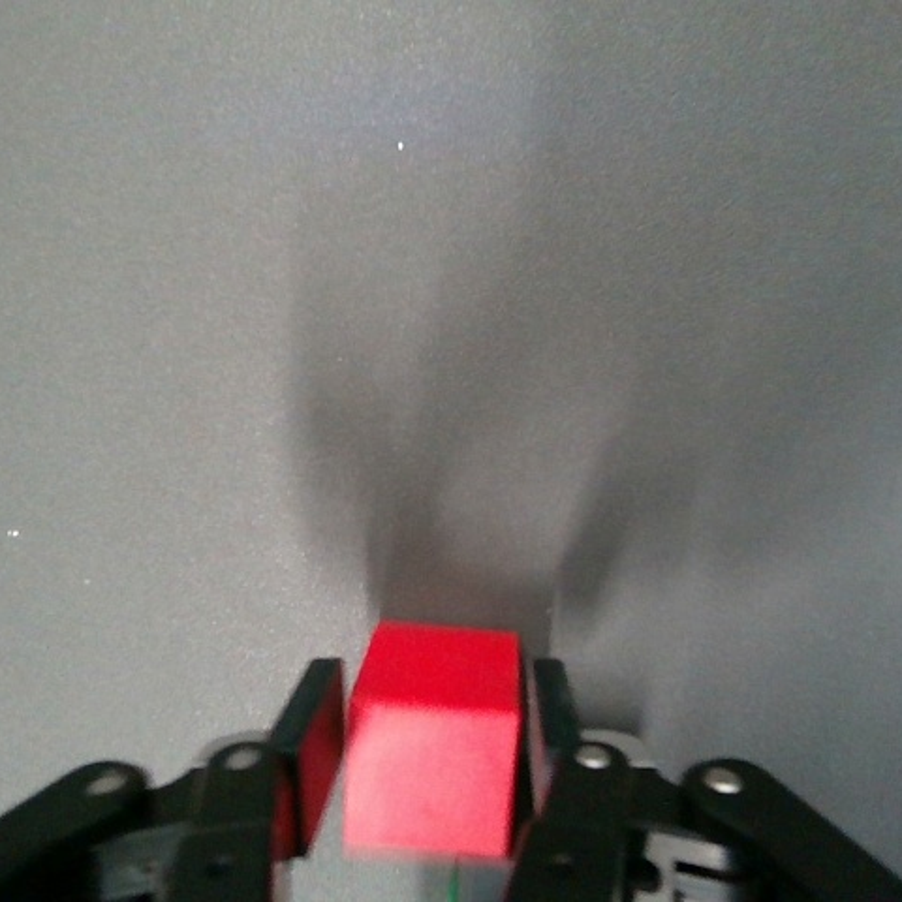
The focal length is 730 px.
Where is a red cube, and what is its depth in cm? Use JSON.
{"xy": [435, 703], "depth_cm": 15.1}
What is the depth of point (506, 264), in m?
0.160
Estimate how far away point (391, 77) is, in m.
0.152
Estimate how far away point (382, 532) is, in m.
0.174
